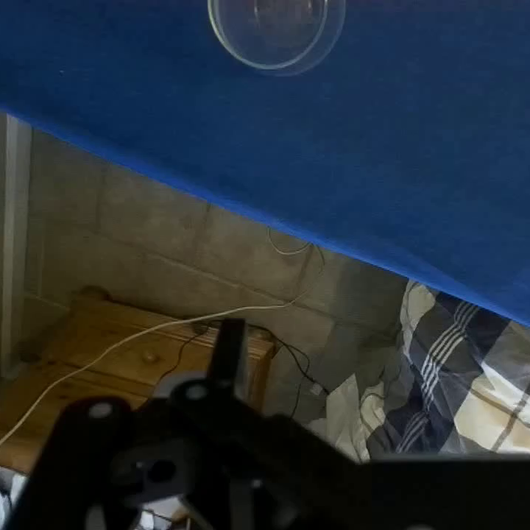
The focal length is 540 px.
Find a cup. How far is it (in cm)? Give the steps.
Location: (274, 44)
Opposite edges: (217, 37), (338, 37)
Span in pixels = 338 - 217 = 121 px
Actual span ~ 9.4 cm
Distance = focal length * actual span / span in pixels = 540 * 9.4 / 121 = 42.0 cm
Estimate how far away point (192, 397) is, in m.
0.112
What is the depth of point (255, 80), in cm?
44.8
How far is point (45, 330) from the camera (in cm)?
195.1
